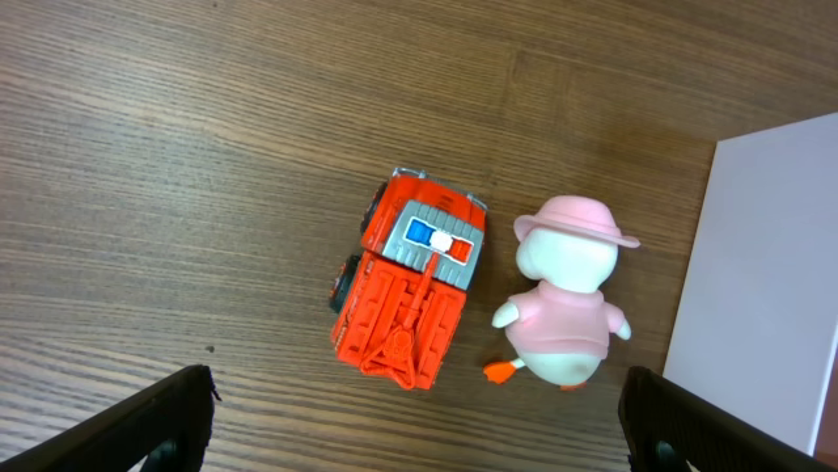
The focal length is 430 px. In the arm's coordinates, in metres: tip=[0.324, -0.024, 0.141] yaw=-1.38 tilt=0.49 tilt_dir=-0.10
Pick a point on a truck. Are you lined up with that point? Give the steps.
Truck: at (397, 299)
Going straight down, the gripper lands at: (385, 318)
Offset right in the picture: about 0.006 m
Offset up in the picture: about 0.008 m
Picture right, in the arm's axes = (cos(yaw), sin(yaw)) = (cos(-1.38), sin(-1.38)) = (0.190, -0.982)
Picture up, in the arm's axes = (-sin(yaw), cos(yaw)) = (0.982, 0.190)
Move = offset right * picture right + offset up * picture up = 0.006 * (0.190, -0.982) + 0.008 * (0.982, 0.190) = (0.009, -0.004) m
Target = tip + move = (0.324, -0.024) + (0.009, -0.004) = (0.333, -0.028) m
Length of the move = sqrt(0.009^2 + (-0.004)^2) = 0.010 m
Lined up (within 0.02 m)? 0.010 < 0.02, so yes
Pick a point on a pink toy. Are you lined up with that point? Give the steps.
Pink toy: at (559, 320)
Going straight down, the gripper lands at: (385, 318)
Offset right in the picture: about 0.092 m
Offset up in the picture: about -0.008 m
Picture right, in the arm's axes = (cos(yaw), sin(yaw)) = (cos(-1.38), sin(-1.38)) = (0.190, -0.982)
Picture up, in the arm's axes = (-sin(yaw), cos(yaw)) = (0.982, 0.190)
Move = offset right * picture right + offset up * picture up = 0.092 * (0.190, -0.982) + (-0.008) * (0.982, 0.190) = (0.010, -0.092) m
Target = tip + move = (0.324, -0.024) + (0.010, -0.092) = (0.334, -0.116) m
Length of the move = sqrt(0.010^2 + (-0.092)^2) = 0.093 m
Lined up (within 0.02 m)? 0.093 >= 0.02, so no
